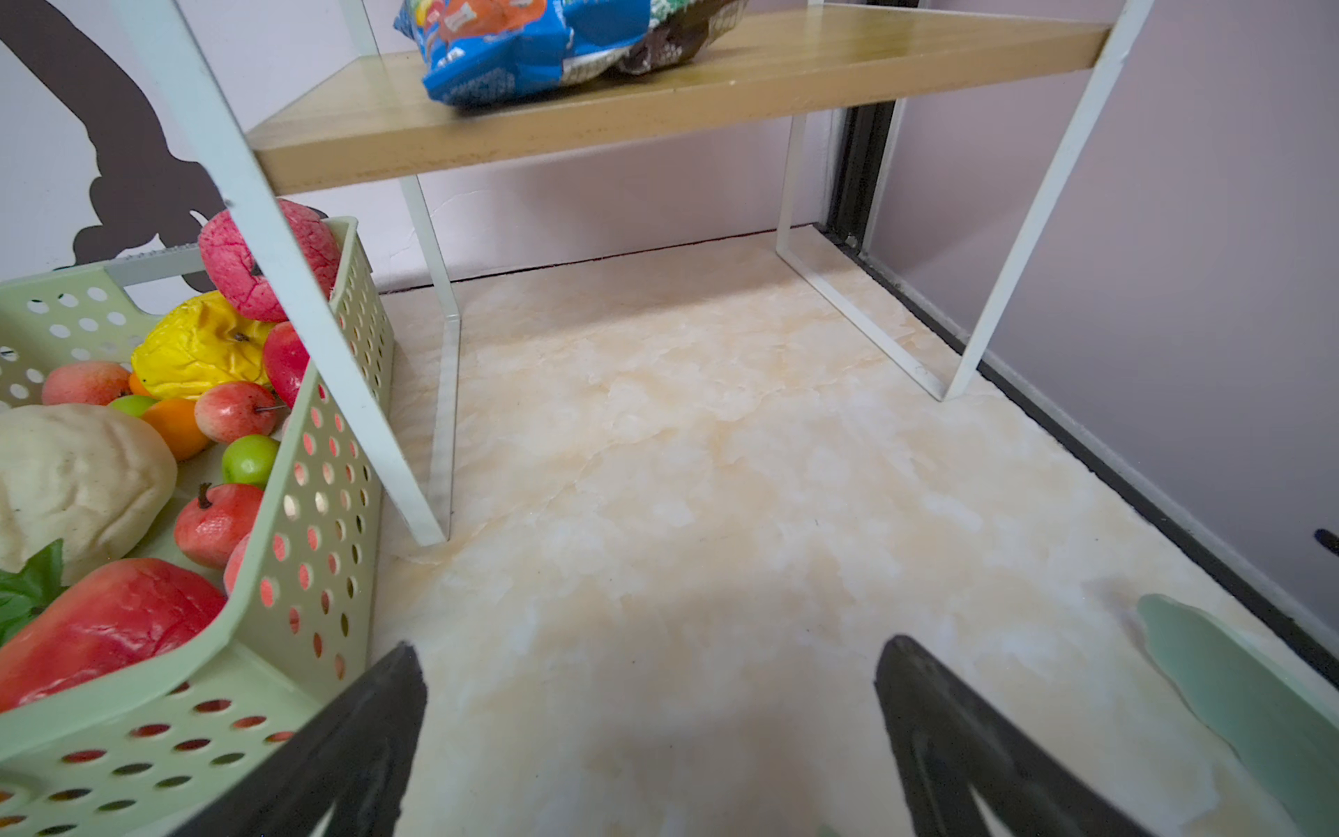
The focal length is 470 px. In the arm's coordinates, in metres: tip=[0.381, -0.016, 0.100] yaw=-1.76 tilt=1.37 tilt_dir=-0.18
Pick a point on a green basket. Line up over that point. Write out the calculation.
Green basket: at (137, 745)
Going straight down, the gripper lands at: (667, 799)
Error right in the picture ≈ -0.140 m
Error up in the picture ≈ 0.003 m
Picture right, in the arm's axes = (cos(yaw), sin(yaw)) = (cos(-1.76), sin(-1.76)) = (-0.188, -0.982)
Picture up, in the arm's axes = (-sin(yaw), cos(yaw)) = (0.982, -0.188)
Move = error right × picture right + error up × picture up = -0.140 × (-0.188, -0.982) + 0.003 × (0.982, -0.188) = (0.029, 0.137) m
New position = tip + move = (0.381, -0.016) + (0.029, 0.137) = (0.410, 0.121) m
Distance to move = √(0.029² + 0.137²) = 0.140 m
Lined up before moving (within 0.02 m)? 0.140 ≥ 0.02, so no
